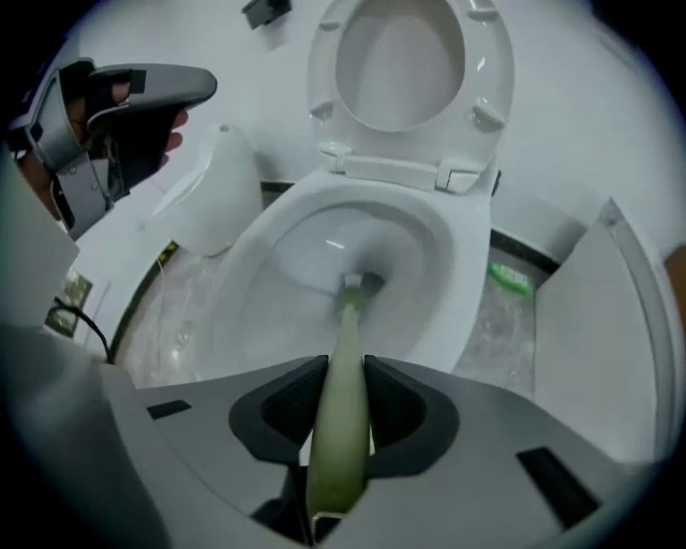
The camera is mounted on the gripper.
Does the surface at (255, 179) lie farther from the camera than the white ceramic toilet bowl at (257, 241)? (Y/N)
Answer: Y
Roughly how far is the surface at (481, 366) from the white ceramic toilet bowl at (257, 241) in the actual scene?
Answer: 70.3 cm
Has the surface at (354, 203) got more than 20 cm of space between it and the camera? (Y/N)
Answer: Y
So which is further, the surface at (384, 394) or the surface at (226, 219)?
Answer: the surface at (226, 219)
